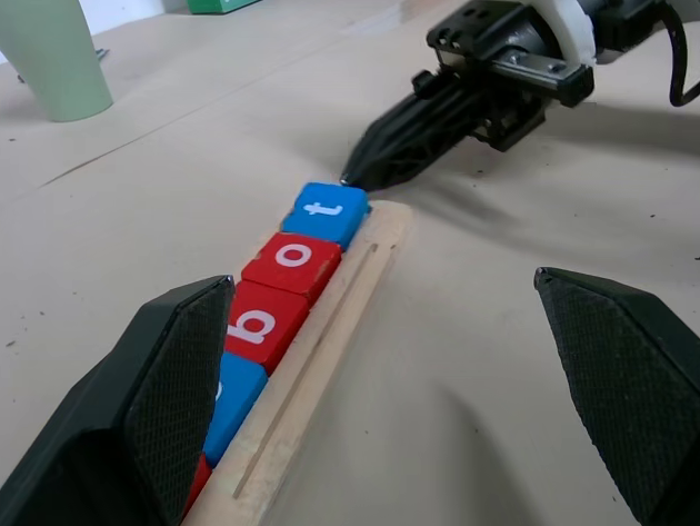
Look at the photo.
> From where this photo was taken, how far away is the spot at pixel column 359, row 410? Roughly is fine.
The depth is 13 centimetres.
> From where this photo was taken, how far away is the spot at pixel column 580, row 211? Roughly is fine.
The depth is 19 centimetres.
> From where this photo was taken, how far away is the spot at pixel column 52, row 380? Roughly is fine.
The depth is 15 centimetres.
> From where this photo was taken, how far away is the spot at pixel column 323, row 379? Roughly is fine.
The depth is 14 centimetres.
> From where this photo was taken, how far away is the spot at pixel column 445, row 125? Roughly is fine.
The depth is 19 centimetres.
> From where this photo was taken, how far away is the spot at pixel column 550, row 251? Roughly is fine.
The depth is 18 centimetres.
